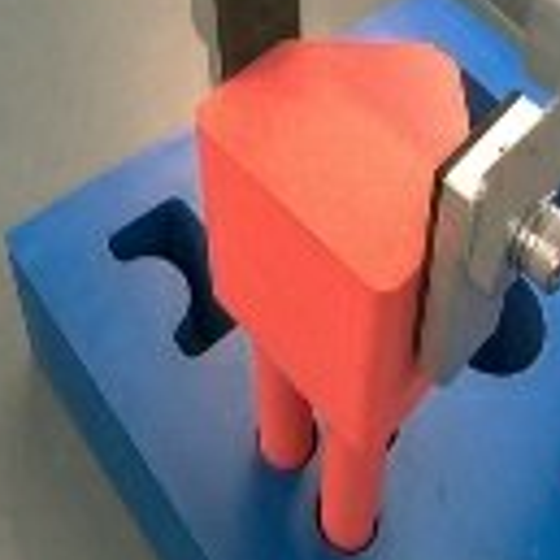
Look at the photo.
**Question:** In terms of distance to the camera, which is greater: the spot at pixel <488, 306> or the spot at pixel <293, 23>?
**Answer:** spot at pixel <293, 23>

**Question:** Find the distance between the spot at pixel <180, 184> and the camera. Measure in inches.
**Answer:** 10.1

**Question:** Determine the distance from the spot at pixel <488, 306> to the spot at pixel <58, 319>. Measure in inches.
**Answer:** 5.7

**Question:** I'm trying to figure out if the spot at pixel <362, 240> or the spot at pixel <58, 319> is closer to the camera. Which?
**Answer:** spot at pixel <362, 240>

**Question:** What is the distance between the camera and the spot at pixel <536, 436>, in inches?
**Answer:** 8.4

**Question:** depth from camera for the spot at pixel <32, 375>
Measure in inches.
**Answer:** 10.6

